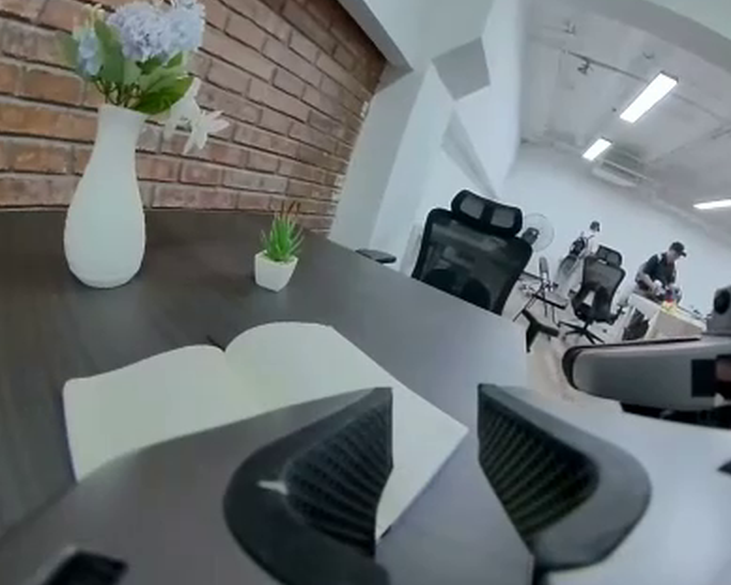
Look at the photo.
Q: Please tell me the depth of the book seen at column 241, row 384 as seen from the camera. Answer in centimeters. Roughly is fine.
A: 25 cm
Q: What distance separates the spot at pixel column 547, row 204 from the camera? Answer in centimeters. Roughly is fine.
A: 398 cm
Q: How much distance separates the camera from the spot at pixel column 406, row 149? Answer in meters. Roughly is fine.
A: 1.07 m
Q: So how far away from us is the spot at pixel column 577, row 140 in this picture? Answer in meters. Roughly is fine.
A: 3.48 m
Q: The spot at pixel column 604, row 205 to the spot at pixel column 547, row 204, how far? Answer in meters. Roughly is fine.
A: 1.02 m
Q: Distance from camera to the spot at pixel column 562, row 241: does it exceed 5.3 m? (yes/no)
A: no
